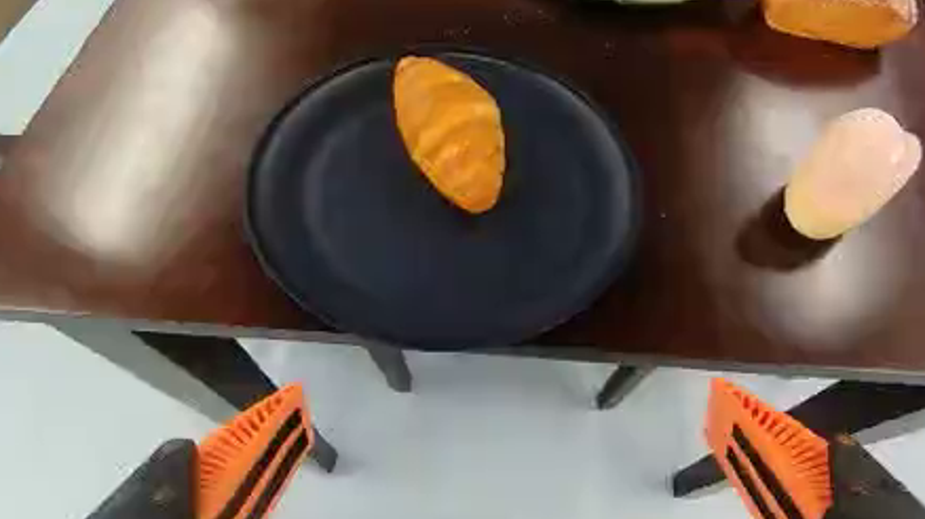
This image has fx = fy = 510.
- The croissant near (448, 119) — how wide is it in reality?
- I'd say 6.6 centimeters.
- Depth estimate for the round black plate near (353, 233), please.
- 31.1 centimeters or so.
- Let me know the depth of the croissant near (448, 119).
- I'd estimate 30.6 centimeters.
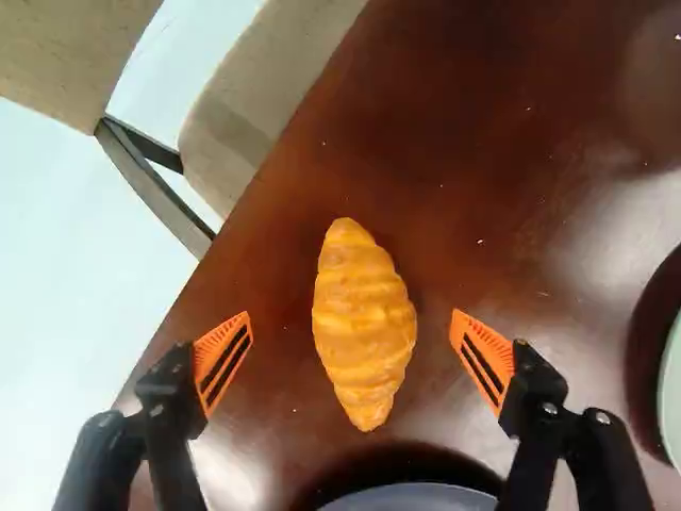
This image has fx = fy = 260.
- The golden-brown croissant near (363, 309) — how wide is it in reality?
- I'd say 6.4 centimeters.
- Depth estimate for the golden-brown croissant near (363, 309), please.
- 14.7 centimeters or so.
